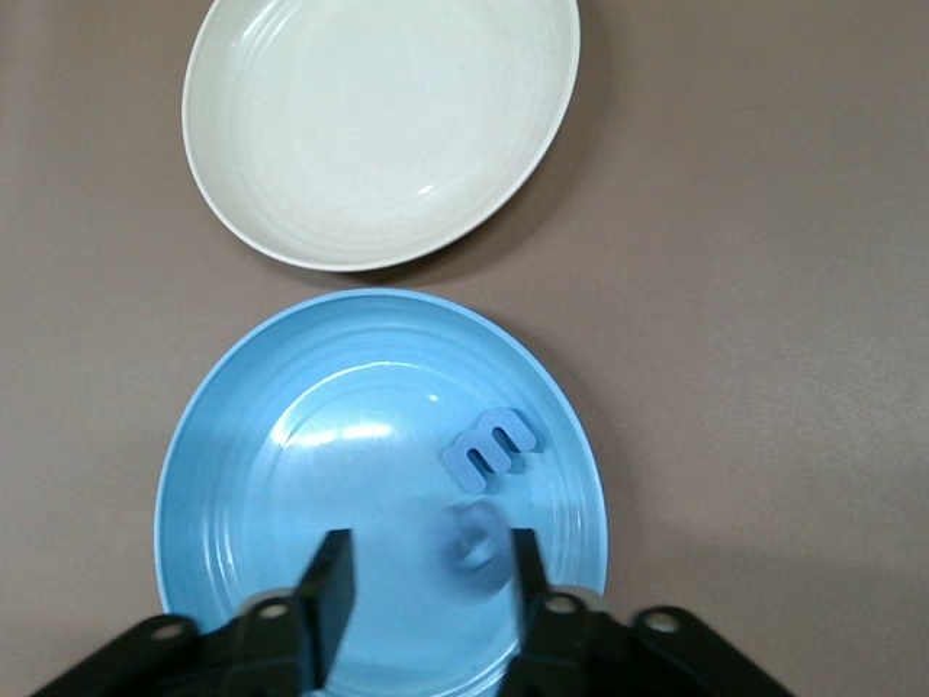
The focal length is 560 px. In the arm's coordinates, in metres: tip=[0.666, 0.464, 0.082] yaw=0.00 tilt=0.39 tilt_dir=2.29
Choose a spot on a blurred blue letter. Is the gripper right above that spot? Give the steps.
Blurred blue letter: pixel (472, 545)
Spot straight below the gripper: (483, 524)
Offset right in the image ≈ -0.006 m
Offset up in the image ≈ -0.009 m
Image right, in the arm's axes = (cos(yaw), sin(yaw)) = (cos(0.00), sin(0.00)) = (1.000, 0.000)
Image up, in the arm's axes = (-sin(yaw), cos(yaw)) = (0.000, 1.000)
Move = offset right × image right + offset up × image up = -0.006 × (1.000, 0.000) + (-0.009) × (0.000, 1.000) = (-0.006, -0.009) m
Goal = tip + move = (0.666, 0.464) + (-0.006, -0.009) = (0.660, 0.455) m
Length of the move = √((-0.006)² + (-0.009)²) = 0.011 m
Lined up (within 0.02 m)? 0.011 < 0.02, so yes
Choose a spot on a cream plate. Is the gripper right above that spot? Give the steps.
Cream plate: pixel (378, 131)
Spot straight below the gripper: (483, 524)
Offset right in the image ≈ -0.050 m
Offset up in the image ≈ 0.184 m
Image right, in the arm's axes = (cos(yaw), sin(yaw)) = (cos(0.00), sin(0.00)) = (1.000, 0.000)
Image up, in the arm's axes = (-sin(yaw), cos(yaw)) = (0.000, 1.000)
Move = offset right × image right + offset up × image up = -0.050 × (1.000, 0.000) + 0.184 × (0.000, 1.000) = (-0.050, 0.184) m
Goal = tip + move = (0.666, 0.464) + (-0.050, 0.184) = (0.616, 0.648) m
Length of the move = √((-0.050)² + 0.184²) = 0.191 m
Lined up (within 0.02 m)? 0.191 ≥ 0.02, so no
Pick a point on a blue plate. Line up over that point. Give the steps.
Blue plate: pixel (291, 436)
Spot straight below the gripper: (483, 524)
Offset right in the image ≈ -0.091 m
Offset up in the image ≈ 0.037 m
Image right, in the arm's axes = (cos(yaw), sin(yaw)) = (cos(0.00), sin(0.00)) = (1.000, 0.000)
Image up, in the arm's axes = (-sin(yaw), cos(yaw)) = (0.000, 1.000)
Move = offset right × image right + offset up × image up = -0.091 × (1.000, 0.000) + 0.037 × (0.000, 1.000) = (-0.091, 0.037) m
Goal = tip + move = (0.666, 0.464) + (-0.091, 0.037) = (0.575, 0.501) m
Length of the move = √((-0.091)² + 0.037²) = 0.098 m
Lined up before the move (within 0.02 m)? 0.098 ≥ 0.02, so no
